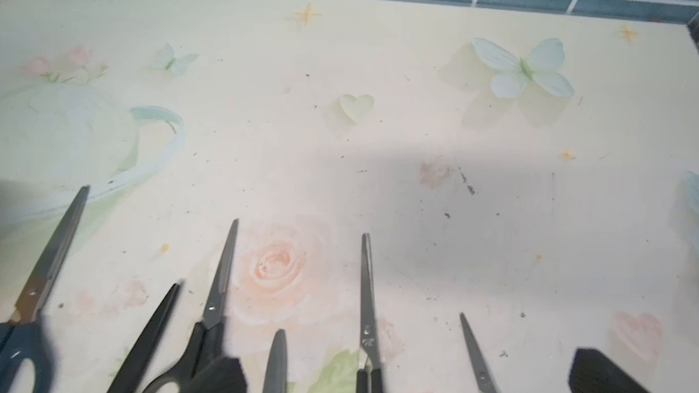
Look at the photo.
<question>tool tip to the long black scissors at pixel column 204, row 349, distance please
(in cm) Round it. Answer in JSON.</question>
<answer>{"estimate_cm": 21}</answer>
<question>The blue-handled scissors at pixel column 13, row 343, left of the hand or right of it? Answer in JSON.</question>
<answer>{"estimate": "left"}</answer>
<question>Looking down the gripper's axis, how far ahead of the tips is the blue-handled scissors at pixel column 13, row 343 (cm)? Round it. Answer in JSON.</question>
<answer>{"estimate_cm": 9}</answer>
